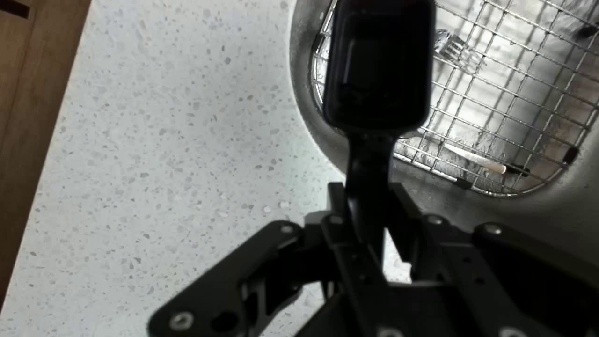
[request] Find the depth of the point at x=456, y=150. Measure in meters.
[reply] 0.438 m
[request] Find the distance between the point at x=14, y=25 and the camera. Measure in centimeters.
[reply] 105.3 cm
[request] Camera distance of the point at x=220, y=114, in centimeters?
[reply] 19.9 cm
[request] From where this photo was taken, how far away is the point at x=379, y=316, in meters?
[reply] 0.074 m
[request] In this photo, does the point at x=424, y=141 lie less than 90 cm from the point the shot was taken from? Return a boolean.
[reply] true
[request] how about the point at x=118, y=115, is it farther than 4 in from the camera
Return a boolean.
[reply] true
